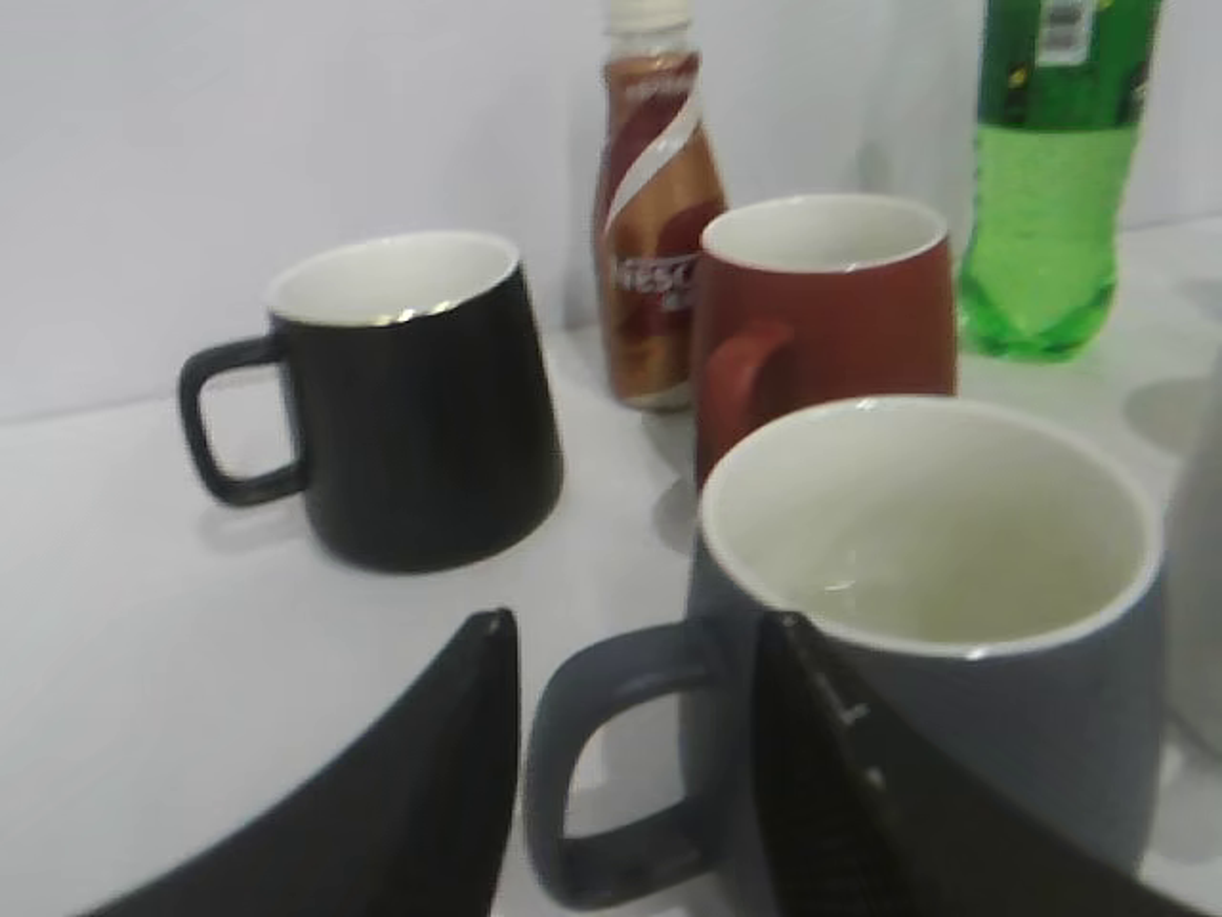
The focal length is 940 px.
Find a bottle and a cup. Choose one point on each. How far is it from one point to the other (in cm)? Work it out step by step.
Bottle: pixel (1066, 62), depth ≈ 33.3 cm
Cup: pixel (401, 339), depth ≈ 26.8 cm
Gap across the image ≈ 24.3 cm
Depth gap = 33.3 − 26.8 = 6.5 cm
Distance = √(gap across the image² + depth gap²) = √(24.3² + 6.5²) = 25.2 cm
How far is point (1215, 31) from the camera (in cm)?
47.8
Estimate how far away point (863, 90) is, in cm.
45.2
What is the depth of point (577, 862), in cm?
17.5
